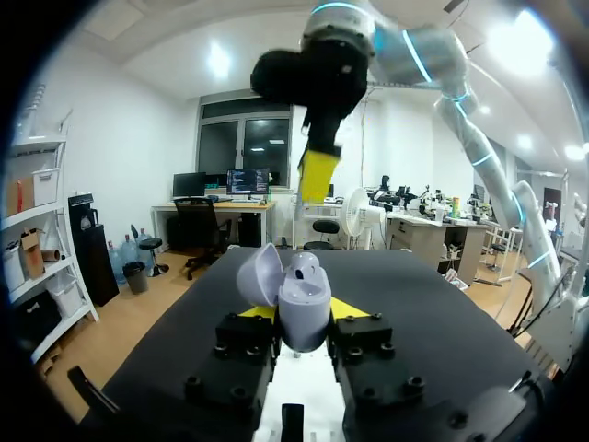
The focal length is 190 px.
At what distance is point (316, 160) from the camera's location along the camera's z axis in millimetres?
134

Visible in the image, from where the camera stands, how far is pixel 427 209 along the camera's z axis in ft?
6.874

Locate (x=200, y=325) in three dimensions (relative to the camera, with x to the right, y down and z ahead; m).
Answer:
(-0.180, 0.175, 0.270)

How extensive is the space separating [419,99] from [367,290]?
3.307m

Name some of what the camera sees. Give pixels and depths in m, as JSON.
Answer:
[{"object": "case", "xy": [300, 296], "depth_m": 0.085}]

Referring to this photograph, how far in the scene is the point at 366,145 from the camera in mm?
2629

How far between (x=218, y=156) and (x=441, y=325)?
338.7 centimetres

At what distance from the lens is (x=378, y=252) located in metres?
0.673

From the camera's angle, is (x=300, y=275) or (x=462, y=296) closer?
(x=300, y=275)

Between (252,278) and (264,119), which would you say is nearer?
(252,278)

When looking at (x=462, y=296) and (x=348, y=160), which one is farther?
(x=348, y=160)

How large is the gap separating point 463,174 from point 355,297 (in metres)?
3.510

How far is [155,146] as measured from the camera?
195.3 centimetres

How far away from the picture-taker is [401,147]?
2508 mm

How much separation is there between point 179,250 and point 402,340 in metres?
3.049

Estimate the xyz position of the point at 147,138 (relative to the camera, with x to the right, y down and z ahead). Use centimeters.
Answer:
(-208.4, -116.1, 177.0)

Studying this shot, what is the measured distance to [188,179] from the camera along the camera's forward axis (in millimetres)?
2396

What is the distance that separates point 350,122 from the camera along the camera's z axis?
258.0 centimetres
